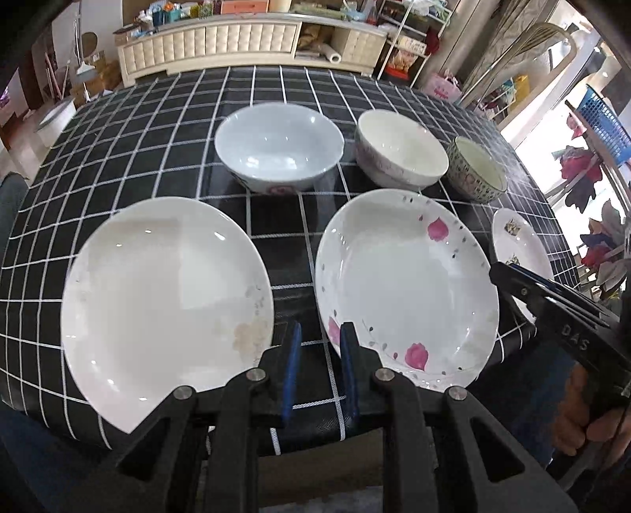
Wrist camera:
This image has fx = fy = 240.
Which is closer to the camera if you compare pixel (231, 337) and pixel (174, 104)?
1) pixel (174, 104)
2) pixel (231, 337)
2
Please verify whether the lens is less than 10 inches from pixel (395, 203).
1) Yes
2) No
1
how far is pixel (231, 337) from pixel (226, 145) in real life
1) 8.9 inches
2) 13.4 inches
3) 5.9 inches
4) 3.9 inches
3
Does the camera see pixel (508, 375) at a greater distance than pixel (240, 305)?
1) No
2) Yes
2
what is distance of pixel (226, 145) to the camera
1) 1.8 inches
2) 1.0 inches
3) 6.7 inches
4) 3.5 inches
3
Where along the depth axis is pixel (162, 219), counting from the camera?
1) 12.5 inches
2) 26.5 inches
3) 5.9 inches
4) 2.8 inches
3
